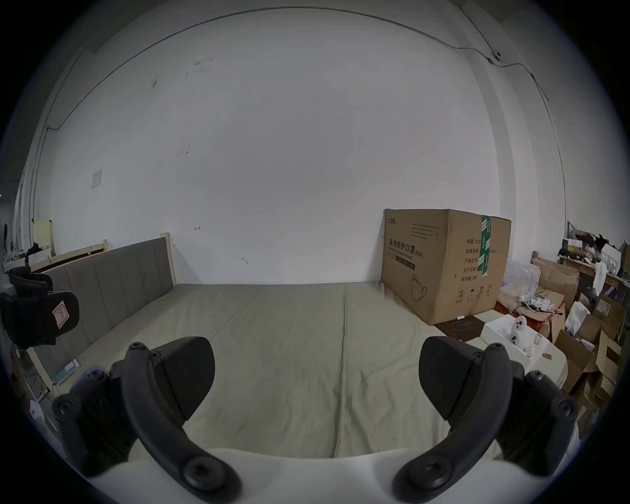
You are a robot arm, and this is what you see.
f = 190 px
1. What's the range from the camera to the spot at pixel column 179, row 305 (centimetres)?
approximately 81.9 cm
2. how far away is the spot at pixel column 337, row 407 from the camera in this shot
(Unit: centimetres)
approximately 35.1 cm
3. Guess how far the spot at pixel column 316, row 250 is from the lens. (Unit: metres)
approximately 1.185 m
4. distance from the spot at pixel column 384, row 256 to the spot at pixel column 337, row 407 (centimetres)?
approximately 100.9 cm
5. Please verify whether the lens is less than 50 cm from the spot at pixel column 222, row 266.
nope
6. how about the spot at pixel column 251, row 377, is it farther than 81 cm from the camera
nope
